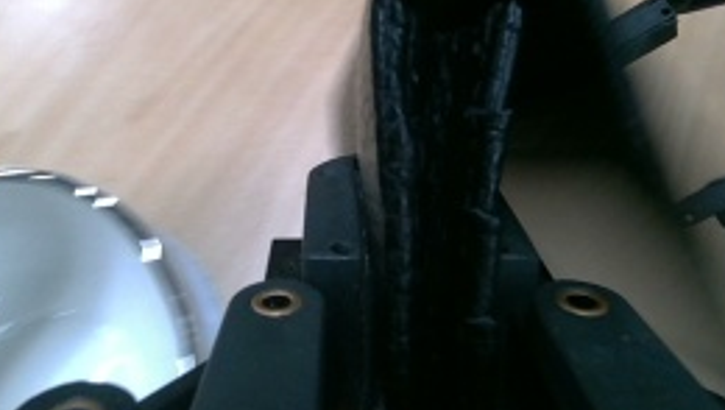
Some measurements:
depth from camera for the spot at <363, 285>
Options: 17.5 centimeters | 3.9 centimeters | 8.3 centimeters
8.3 centimeters
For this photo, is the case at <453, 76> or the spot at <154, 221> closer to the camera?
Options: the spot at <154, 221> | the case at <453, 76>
the case at <453, 76>
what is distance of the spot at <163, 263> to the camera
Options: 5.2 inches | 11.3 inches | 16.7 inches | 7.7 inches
7.7 inches
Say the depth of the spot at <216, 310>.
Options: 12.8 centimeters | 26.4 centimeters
26.4 centimeters
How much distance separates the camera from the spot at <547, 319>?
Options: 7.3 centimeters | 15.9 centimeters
7.3 centimeters
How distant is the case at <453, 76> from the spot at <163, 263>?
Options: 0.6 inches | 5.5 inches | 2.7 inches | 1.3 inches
5.5 inches
